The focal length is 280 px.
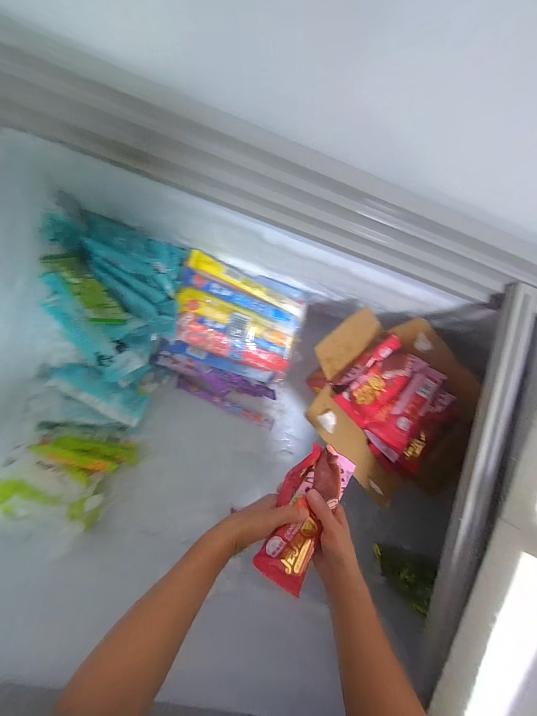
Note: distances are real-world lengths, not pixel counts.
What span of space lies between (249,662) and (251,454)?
374 millimetres

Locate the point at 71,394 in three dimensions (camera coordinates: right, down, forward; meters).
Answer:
(-0.386, 0.072, 0.541)

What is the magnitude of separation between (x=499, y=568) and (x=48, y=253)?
82.2cm

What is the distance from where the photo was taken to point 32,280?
0.474m

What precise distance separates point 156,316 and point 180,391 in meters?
0.243

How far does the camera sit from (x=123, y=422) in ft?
1.839

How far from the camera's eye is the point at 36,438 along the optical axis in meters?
0.570

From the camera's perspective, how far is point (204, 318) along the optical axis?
57.3 cm

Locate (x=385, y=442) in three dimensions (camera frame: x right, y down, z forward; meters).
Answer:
(0.228, 0.165, 0.540)

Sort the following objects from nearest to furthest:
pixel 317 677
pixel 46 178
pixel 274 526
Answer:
1. pixel 274 526
2. pixel 46 178
3. pixel 317 677

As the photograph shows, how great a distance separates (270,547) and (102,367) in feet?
1.319

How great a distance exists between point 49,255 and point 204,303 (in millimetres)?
279

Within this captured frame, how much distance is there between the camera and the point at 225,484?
28.08 inches

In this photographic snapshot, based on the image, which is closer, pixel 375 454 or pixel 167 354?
pixel 375 454

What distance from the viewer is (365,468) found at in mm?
563

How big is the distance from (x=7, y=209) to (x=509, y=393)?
777mm

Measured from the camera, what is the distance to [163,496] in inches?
26.96

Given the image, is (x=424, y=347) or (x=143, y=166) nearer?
(x=143, y=166)

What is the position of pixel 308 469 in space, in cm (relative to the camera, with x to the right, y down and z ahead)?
(6.0, 16.9, 41.9)

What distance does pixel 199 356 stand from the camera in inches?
23.79

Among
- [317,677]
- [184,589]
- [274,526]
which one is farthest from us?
[317,677]

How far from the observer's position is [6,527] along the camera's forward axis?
516 millimetres

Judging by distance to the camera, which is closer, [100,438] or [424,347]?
[424,347]
